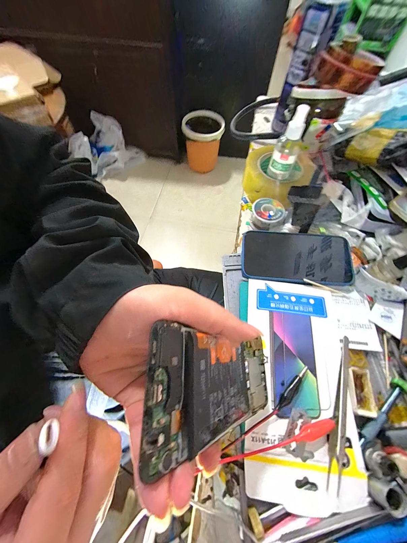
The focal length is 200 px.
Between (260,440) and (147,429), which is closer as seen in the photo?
(147,429)

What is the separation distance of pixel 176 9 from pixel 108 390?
68.92 inches

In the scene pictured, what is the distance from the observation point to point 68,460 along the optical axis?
0.109 m

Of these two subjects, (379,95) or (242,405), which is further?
(379,95)

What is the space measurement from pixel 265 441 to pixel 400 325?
230mm

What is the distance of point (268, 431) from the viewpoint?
0.213 meters

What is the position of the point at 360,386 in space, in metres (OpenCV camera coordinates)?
(0.186, 0.136, 0.235)

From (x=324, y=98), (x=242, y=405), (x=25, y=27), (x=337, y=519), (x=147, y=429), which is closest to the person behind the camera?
(x=147, y=429)

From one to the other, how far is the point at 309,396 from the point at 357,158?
0.368 m

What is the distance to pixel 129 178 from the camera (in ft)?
4.790

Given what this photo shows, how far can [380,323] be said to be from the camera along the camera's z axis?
0.883ft

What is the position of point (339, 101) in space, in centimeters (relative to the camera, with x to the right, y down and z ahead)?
(22.2, -27.8, 32.4)

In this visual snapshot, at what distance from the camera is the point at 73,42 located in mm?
1065

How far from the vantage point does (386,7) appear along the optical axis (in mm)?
1038

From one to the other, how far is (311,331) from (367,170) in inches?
11.94

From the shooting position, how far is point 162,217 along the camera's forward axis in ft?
4.255

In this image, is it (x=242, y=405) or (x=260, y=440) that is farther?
(x=260, y=440)

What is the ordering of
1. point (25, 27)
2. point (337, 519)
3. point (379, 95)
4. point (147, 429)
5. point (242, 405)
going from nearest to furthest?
point (147, 429) → point (242, 405) → point (337, 519) → point (379, 95) → point (25, 27)

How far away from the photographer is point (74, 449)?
0.112m

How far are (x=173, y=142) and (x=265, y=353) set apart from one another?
1.639 metres

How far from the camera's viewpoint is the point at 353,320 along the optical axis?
27.6cm

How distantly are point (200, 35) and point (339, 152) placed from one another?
145.8 centimetres

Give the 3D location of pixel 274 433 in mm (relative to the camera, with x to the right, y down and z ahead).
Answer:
(76, 173, 213)
